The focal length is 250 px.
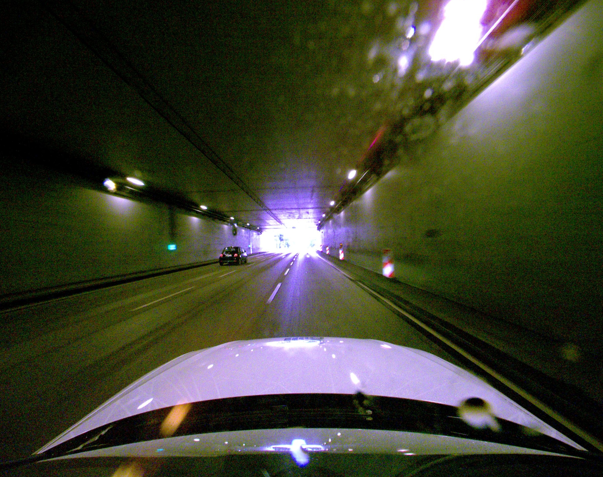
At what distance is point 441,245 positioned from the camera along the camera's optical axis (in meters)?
6.18

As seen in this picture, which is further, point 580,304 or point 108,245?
point 108,245

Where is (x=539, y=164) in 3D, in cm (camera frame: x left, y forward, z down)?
(-343, 358, -105)

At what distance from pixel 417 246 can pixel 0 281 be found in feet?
41.0

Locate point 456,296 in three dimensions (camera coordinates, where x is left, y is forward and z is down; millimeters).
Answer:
(-3528, 5611, 1307)

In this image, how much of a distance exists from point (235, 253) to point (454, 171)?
15953 millimetres

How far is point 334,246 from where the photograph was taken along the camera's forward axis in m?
27.4

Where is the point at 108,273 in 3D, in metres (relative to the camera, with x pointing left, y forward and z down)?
(8.89, 11.25, 1.57)

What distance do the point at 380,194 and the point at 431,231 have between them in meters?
4.28

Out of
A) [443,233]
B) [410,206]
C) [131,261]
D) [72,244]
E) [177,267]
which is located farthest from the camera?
[177,267]

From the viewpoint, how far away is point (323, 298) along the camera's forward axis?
6735 mm

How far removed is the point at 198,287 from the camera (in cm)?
917

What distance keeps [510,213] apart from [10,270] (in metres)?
12.9

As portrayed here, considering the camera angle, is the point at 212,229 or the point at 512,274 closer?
the point at 512,274

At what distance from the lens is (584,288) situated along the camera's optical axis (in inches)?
120

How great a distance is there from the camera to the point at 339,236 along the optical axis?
23.1 meters

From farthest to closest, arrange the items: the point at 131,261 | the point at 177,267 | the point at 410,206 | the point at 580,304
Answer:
the point at 177,267
the point at 131,261
the point at 410,206
the point at 580,304

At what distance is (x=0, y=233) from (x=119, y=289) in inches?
141

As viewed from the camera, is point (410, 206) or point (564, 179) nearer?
point (564, 179)

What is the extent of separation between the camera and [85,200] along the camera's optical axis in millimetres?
10363

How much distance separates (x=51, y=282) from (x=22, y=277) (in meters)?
0.92

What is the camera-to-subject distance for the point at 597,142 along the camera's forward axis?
2885 millimetres

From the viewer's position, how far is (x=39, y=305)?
278 inches
